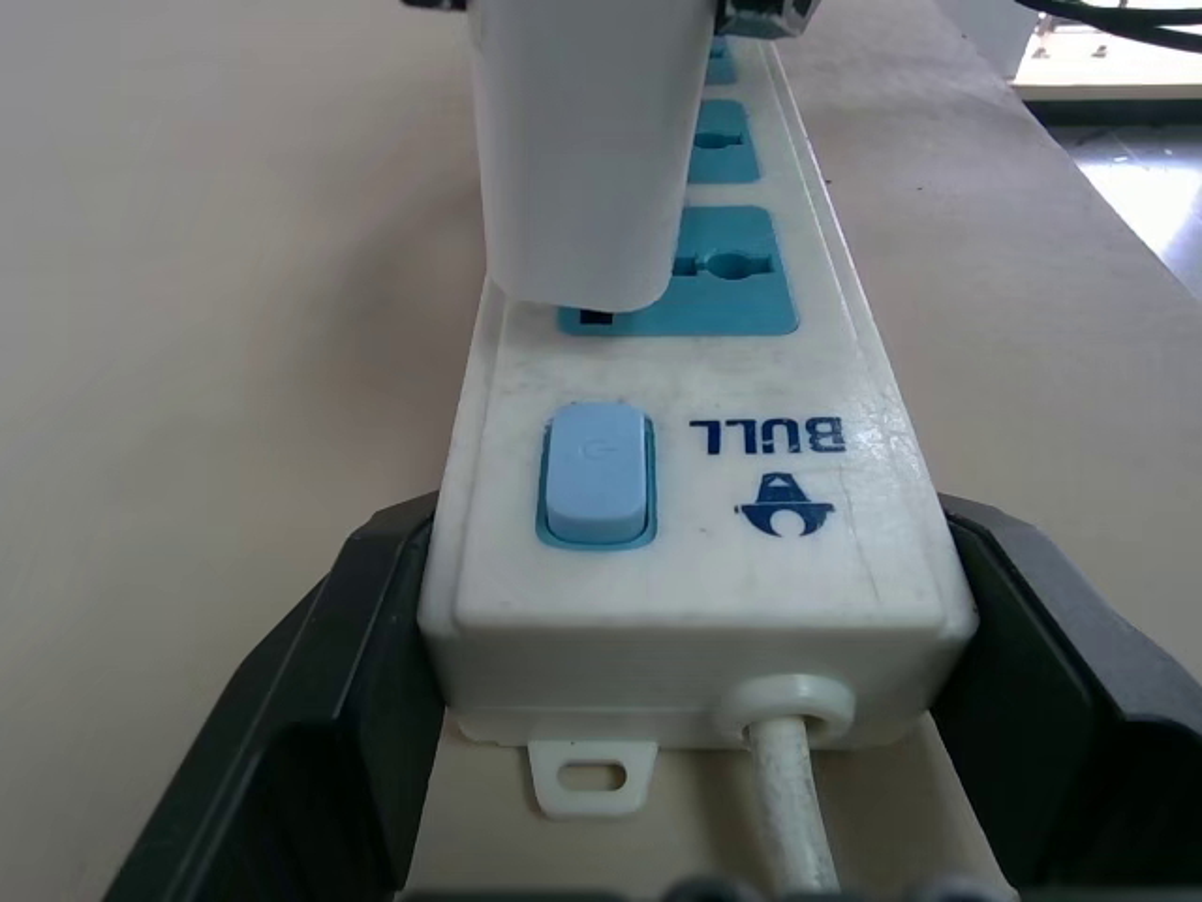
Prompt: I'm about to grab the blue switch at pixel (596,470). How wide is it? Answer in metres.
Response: I'd put it at 0.012 metres.

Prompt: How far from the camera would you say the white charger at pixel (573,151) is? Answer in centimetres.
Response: It's 7.6 centimetres away.

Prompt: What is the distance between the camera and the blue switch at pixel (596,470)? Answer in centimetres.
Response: Close to 8.2 centimetres.

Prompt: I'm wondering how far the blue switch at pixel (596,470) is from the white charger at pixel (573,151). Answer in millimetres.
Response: Close to 34 millimetres.

